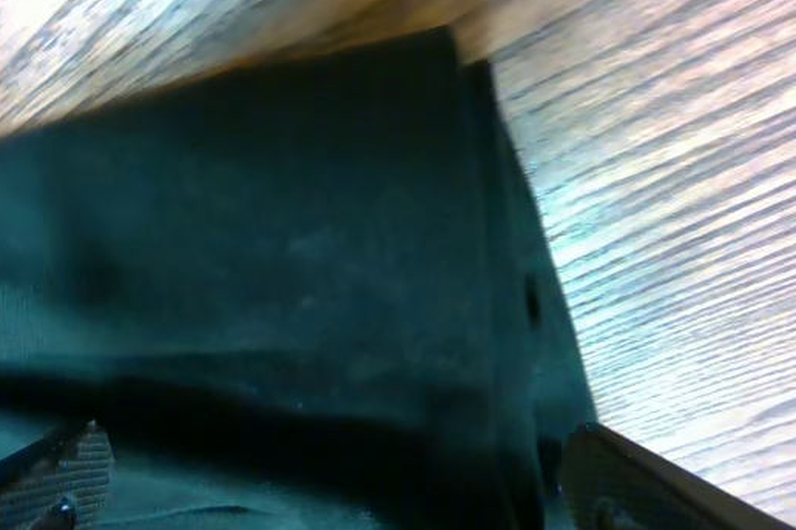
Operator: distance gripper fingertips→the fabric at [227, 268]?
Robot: About 1.9 inches.
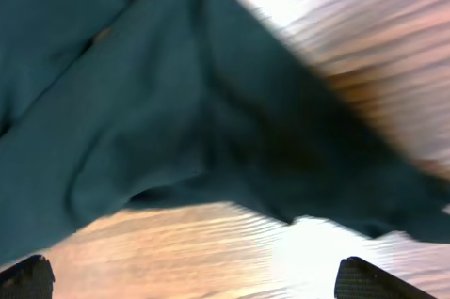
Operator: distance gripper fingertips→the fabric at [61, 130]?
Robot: About 7.1 inches.
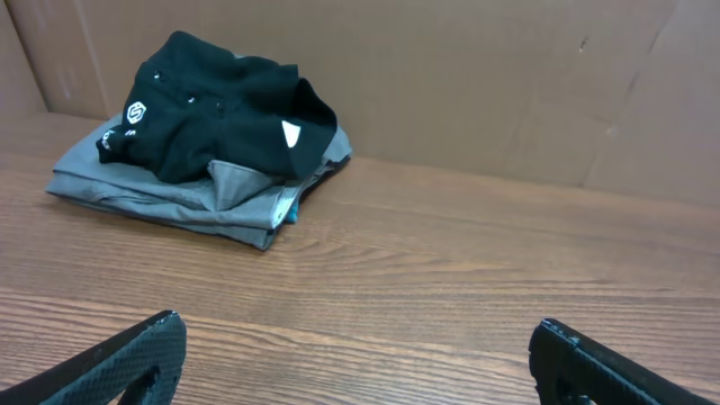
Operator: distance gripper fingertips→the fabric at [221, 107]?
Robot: About 15.6 inches.
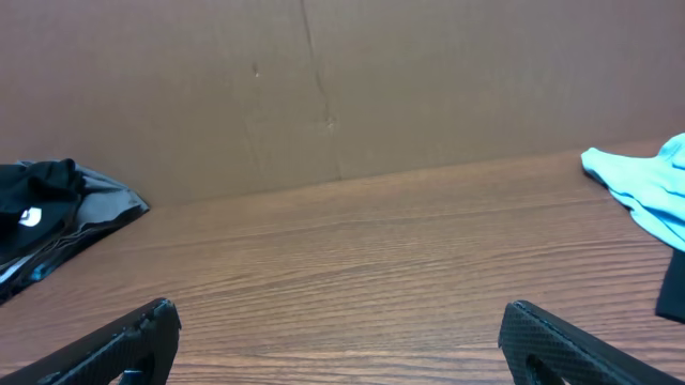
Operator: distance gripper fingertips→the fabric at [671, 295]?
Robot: About 13.4 inches.
